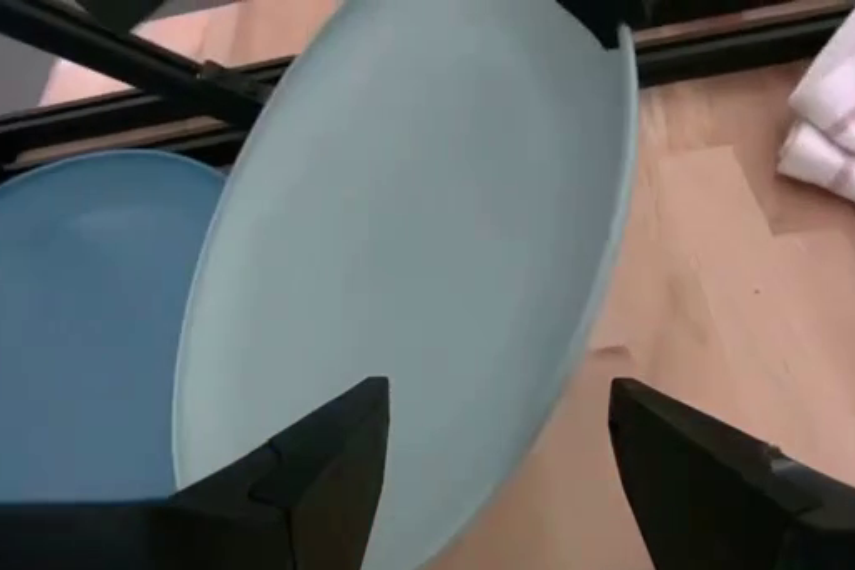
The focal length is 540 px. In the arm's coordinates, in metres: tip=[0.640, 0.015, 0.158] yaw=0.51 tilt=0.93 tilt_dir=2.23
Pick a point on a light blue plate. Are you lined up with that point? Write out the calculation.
Light blue plate: at (54, 267)
Spot straight below the gripper: (541, 524)
Offset right in the image ≈ -0.307 m
Offset up in the image ≈ 0.162 m
Image right, in the arm's axes = (cos(yaw), sin(yaw)) = (cos(0.51), sin(0.51)) = (0.873, 0.488)
Image up, in the arm's axes = (-sin(yaw), cos(yaw)) = (-0.488, 0.873)
Move = offset right × image right + offset up × image up = -0.307 × (0.873, 0.488) + 0.162 × (-0.488, 0.873) = (-0.347, -0.008) m
Target = tip + move = (0.640, 0.015) + (-0.347, -0.008) = (0.293, 0.007) m
Length of the move = √((-0.347)² + (-0.008)²) = 0.347 m
Lined up (within 0.02 m)? 0.347 ≥ 0.02, so no
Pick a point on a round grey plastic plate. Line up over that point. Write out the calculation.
Round grey plastic plate: at (435, 102)
Spot straight below the gripper: (541, 524)
Offset right in the image ≈ -0.022 m
Offset up in the image ≈ 0.122 m
Image right, in the arm's axes = (cos(yaw), sin(yaw)) = (cos(0.51), sin(0.51)) = (0.873, 0.488)
Image up, in the arm's axes = (-sin(yaw), cos(yaw)) = (-0.488, 0.873)
Move = offset right × image right + offset up × image up = -0.022 × (0.873, 0.488) + 0.122 × (-0.488, 0.873) = (-0.079, 0.096) m
Target = tip + move = (0.640, 0.015) + (-0.079, 0.096) = (0.561, 0.111) m
Length of the move = √((-0.079)² + 0.096²) = 0.124 m
Already lined up (within 0.02 m)? 0.124 ≥ 0.02, so no
